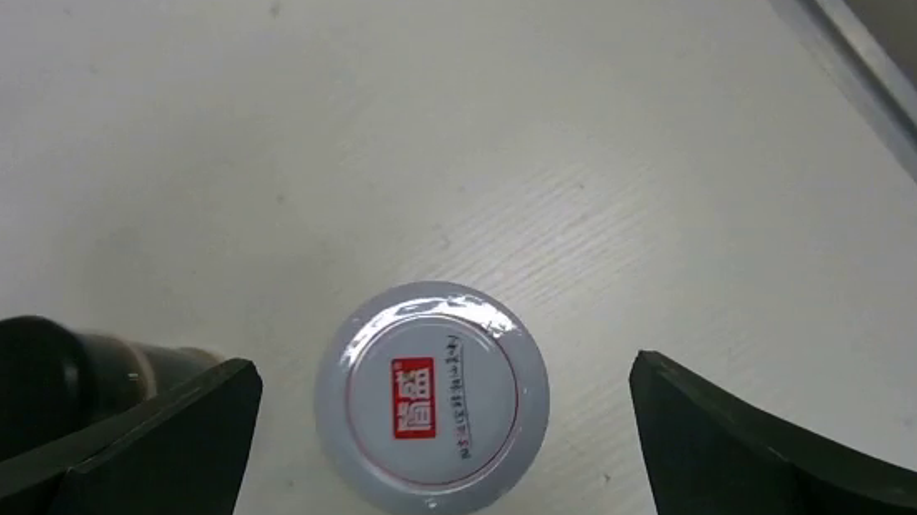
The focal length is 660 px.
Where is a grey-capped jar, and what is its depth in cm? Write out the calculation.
Pixel: (432, 399)
Edges: (316, 400), (549, 400)
Apparent size = 549 − 316 = 233 px
True size ≈ 6.0 cm
Depth = focal length × true size / apparent size = 660 × 6.0 / 233 = 17.0 cm
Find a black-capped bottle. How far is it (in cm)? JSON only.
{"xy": [22, 389], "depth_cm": 16.2}
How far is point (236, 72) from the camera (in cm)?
29.1
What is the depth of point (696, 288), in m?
0.269
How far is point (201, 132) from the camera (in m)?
0.287
